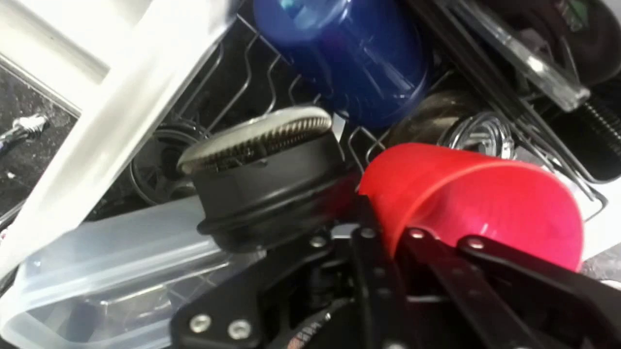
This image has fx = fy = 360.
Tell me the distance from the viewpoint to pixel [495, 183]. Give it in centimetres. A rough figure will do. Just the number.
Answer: 17
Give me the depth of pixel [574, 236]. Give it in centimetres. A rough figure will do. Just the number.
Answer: 15
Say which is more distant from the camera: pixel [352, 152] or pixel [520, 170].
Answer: pixel [352, 152]
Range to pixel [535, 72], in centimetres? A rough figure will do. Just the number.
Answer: 15
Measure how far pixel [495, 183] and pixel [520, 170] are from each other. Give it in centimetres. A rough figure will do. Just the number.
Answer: 2
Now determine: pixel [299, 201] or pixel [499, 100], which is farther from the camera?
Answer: pixel [499, 100]
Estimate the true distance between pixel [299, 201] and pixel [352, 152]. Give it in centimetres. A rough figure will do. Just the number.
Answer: 15
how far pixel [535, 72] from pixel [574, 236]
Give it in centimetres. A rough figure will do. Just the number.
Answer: 7
